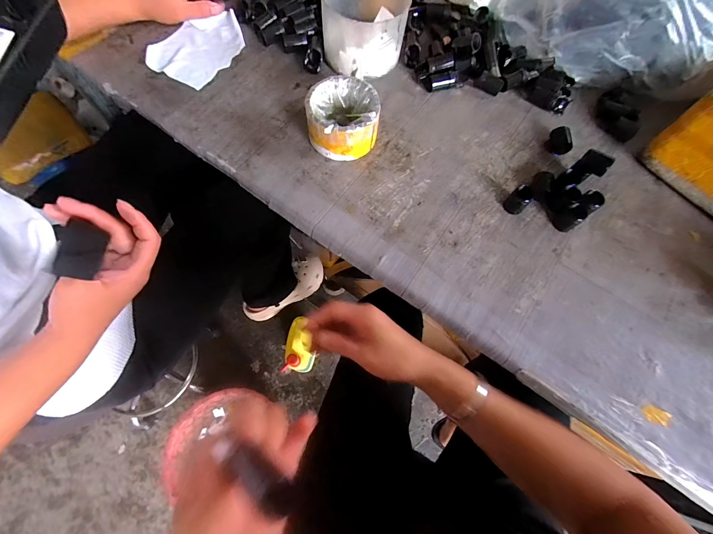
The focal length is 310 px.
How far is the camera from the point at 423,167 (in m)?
0.394

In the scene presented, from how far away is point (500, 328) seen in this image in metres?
0.323

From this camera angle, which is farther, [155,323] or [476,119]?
[155,323]

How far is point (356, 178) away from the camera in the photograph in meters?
0.384

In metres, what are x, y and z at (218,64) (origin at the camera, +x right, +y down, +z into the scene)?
(-0.193, -0.284, 0.439)

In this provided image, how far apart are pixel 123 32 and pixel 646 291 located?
0.754 metres

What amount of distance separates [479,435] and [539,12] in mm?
546

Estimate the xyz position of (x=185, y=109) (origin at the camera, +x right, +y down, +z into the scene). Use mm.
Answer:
(-222, -204, 406)

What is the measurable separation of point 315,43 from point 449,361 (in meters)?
0.452

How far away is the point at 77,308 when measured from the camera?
0.285 m

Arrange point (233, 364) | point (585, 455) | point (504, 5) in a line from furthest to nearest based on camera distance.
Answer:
point (233, 364)
point (504, 5)
point (585, 455)

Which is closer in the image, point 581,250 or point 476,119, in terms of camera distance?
point 581,250

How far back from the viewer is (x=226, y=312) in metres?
1.114

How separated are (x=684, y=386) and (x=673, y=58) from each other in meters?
0.394

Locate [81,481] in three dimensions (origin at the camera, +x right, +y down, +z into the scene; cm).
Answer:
(-79.9, 62.5, 91.4)

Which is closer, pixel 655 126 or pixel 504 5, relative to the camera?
pixel 655 126

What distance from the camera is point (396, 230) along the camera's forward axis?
36.0 cm

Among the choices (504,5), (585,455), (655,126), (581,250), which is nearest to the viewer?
(585,455)

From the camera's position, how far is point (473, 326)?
322mm

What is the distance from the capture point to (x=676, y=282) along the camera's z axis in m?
0.355

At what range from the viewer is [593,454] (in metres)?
0.287

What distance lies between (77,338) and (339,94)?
14.88 inches

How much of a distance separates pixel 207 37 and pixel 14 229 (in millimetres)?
361
